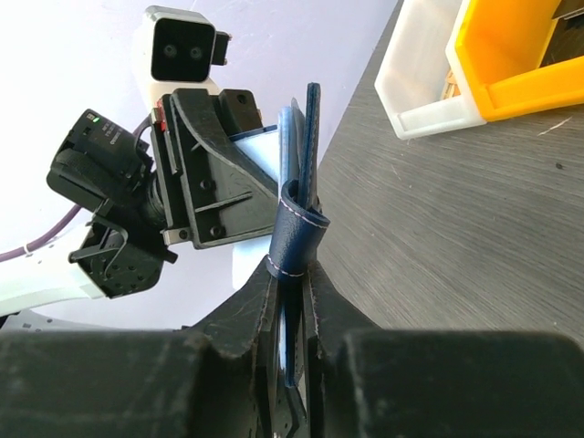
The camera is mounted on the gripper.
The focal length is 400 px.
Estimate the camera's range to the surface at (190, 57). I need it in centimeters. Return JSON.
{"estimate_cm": 26.6}

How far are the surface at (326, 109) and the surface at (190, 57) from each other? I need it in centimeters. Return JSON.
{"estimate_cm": 50.6}

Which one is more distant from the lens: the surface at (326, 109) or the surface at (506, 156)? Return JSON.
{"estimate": "surface at (326, 109)"}

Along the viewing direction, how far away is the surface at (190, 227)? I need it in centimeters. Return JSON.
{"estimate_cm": 24.4}

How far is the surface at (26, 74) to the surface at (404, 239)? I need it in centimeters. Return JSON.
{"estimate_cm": 62.6}

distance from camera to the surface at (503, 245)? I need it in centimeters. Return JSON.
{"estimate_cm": 29.5}

